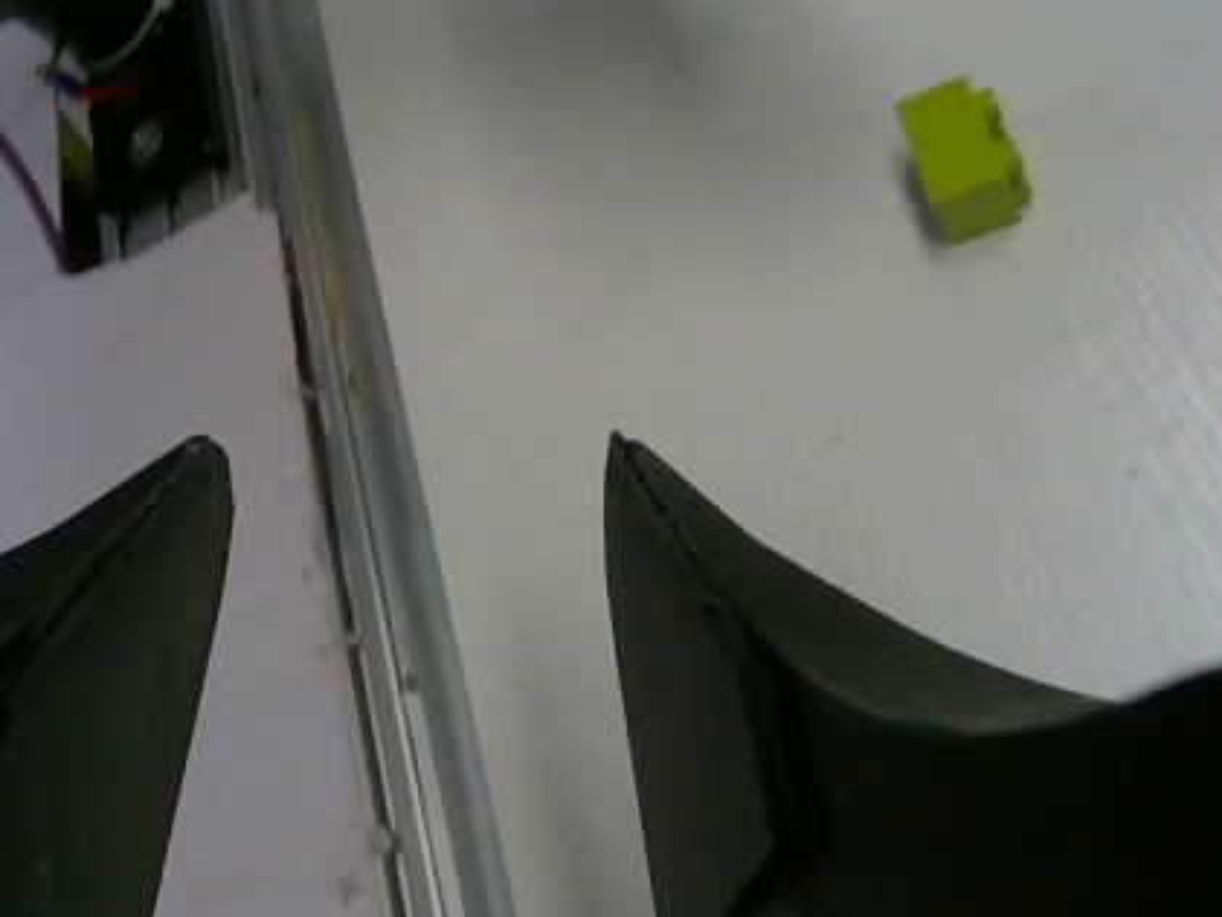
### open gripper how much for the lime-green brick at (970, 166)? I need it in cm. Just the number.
2.4

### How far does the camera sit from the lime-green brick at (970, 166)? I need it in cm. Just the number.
28.7

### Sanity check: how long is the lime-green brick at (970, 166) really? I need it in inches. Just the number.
1.6

